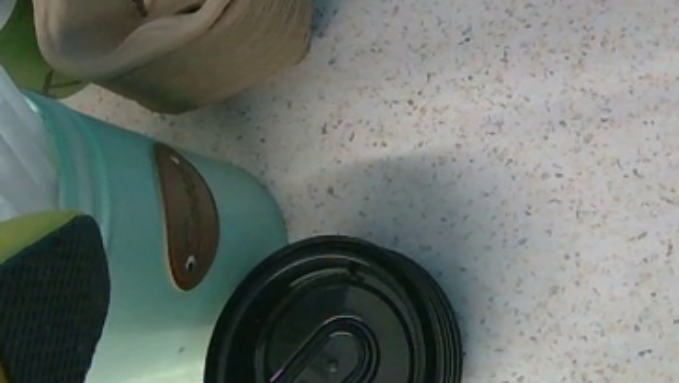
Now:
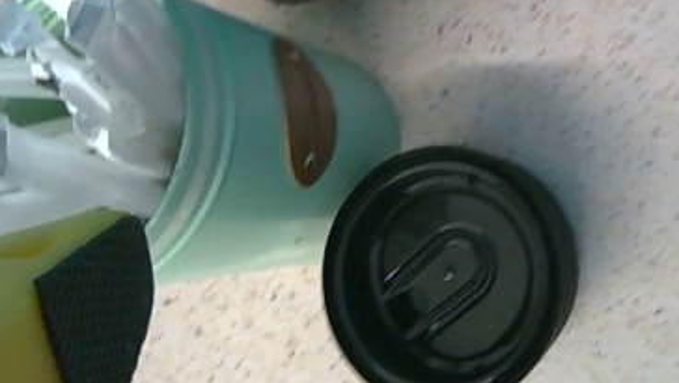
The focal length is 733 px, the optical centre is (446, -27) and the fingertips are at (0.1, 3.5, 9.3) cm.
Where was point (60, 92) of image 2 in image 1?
out of view
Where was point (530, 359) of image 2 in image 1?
out of view
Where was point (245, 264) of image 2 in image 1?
out of view
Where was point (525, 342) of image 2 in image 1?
out of view
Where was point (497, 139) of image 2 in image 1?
[381, 231]
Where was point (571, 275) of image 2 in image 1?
[455, 359]
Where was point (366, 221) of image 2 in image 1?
[249, 321]
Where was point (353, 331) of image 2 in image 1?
out of view
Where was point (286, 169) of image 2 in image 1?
[165, 273]
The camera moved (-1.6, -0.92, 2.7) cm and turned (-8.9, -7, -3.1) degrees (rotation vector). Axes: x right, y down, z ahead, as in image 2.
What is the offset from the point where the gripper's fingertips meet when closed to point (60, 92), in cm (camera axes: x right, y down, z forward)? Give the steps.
Same point in image 1: out of view, so can't triangulate
Depth by eye ≈ 16.4 cm
Right of the camera = (x - centre x) * depth / focal length = (60 - 446) * 16.4 / 733 = -8.6 cm
Down from the camera = (y - centre y) * depth / focal length = (92 - (-27)) * 16.4 / 733 = 2.7 cm
From the fingertips = (right, down, depth) - fingertips = (-8.6, 2.7, 16.4) - (0.1, 3.5, 9.3) = (-8.7, -0.8, 7.1) cm
Would the fingertips close on that exact spot? no
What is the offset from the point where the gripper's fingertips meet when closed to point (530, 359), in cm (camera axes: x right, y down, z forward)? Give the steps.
Same point in image 1: out of view, so can't triangulate
Depth by eye ≈ 24.8 cm
Right of the camera ≈ 2.9 cm
Down from the camera ≈ 13.2 cm
From the fingertips = (right, down, depth) - fingertips = (2.9, 13.2, 24.8) - (0.1, 3.5, 9.3) = (2.8, 9.7, 15.5) cm
Would the fingertips close on that exact spot? no
